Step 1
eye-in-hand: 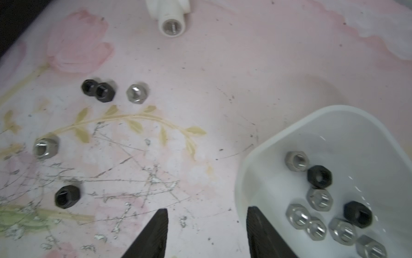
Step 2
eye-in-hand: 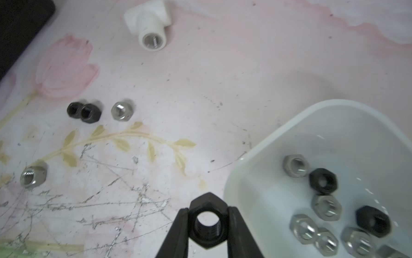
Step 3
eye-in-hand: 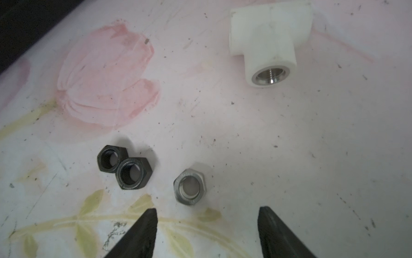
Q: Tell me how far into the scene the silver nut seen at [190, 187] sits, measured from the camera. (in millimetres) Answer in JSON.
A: {"value_mm": 132}
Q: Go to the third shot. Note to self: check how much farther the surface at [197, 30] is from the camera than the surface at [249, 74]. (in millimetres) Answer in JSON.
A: {"value_mm": 39}
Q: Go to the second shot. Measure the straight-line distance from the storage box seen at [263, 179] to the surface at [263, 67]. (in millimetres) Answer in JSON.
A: {"value_mm": 145}
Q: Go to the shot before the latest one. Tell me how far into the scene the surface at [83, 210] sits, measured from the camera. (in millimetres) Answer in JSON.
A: {"value_mm": 204}
